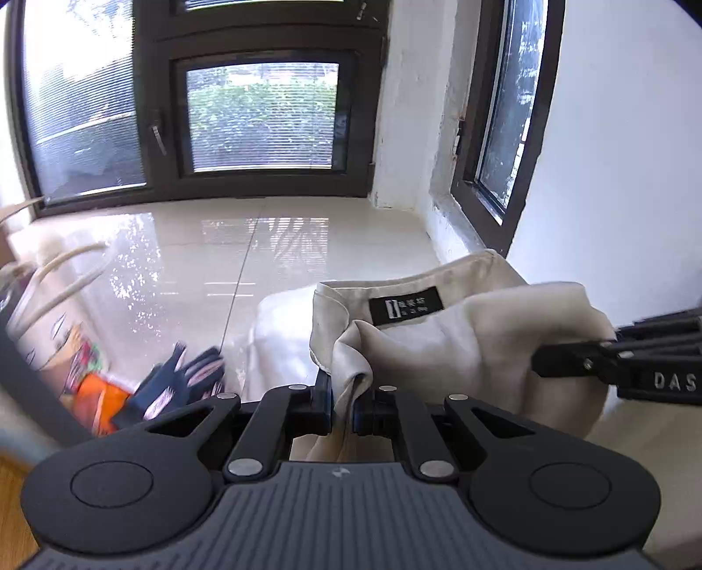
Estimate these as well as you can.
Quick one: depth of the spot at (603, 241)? 29.2 centimetres
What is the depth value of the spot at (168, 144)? 90.9 centimetres
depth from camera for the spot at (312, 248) 85.5 centimetres
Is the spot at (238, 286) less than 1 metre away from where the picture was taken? Yes
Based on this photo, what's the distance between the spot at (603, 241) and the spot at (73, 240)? 140.8 centimetres
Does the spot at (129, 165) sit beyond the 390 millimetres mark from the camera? Yes
